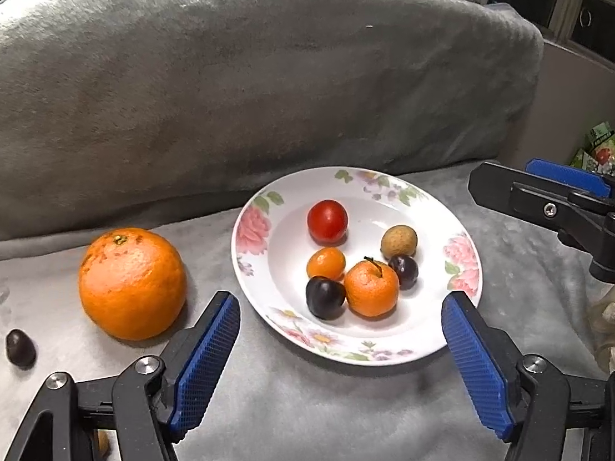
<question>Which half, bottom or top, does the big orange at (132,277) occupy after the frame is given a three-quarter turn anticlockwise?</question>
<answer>Top</answer>
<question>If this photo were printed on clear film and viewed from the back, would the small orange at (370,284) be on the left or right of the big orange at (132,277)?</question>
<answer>Left</answer>
